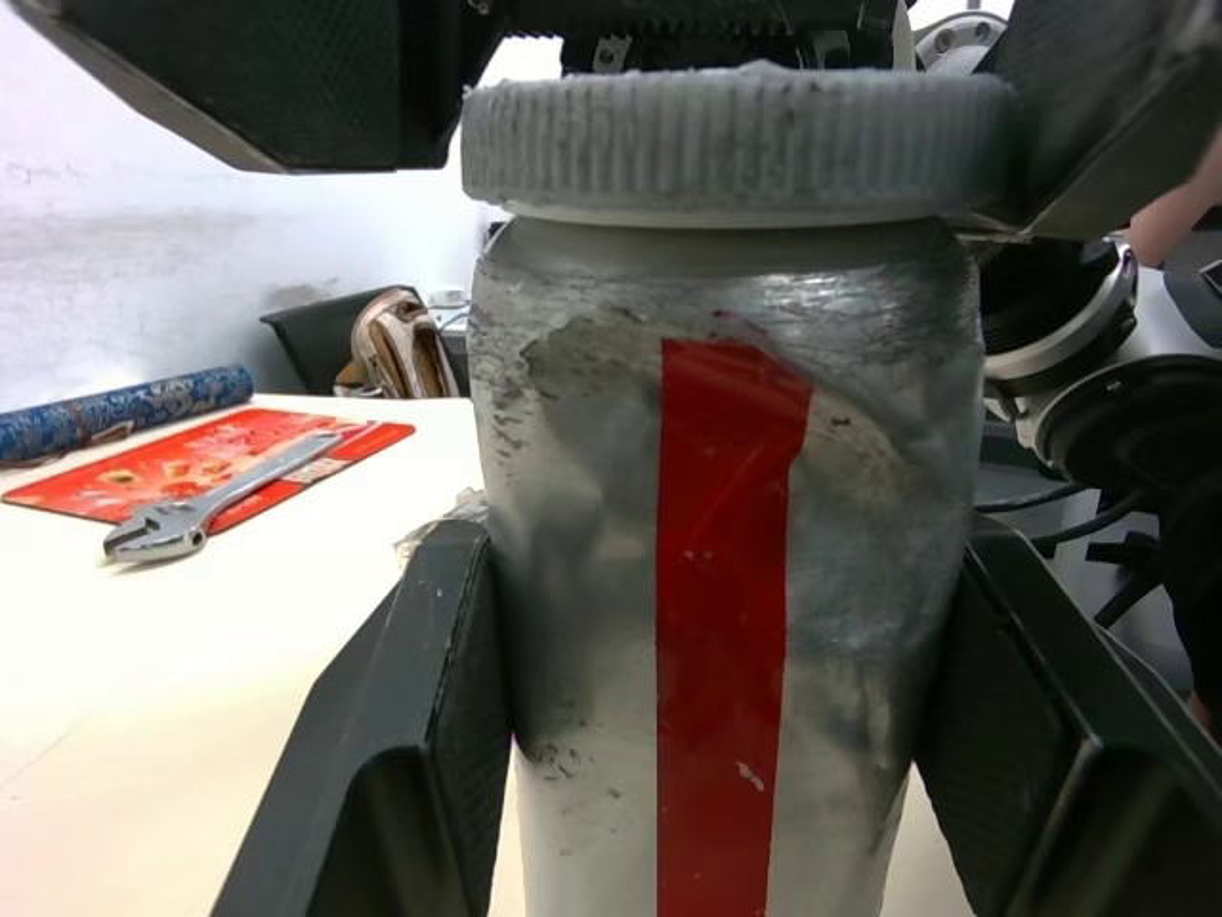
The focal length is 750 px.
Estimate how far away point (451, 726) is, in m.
0.063
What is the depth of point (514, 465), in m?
0.069
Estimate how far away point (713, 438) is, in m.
0.061
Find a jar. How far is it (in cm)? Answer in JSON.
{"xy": [718, 631], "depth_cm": 6.7}
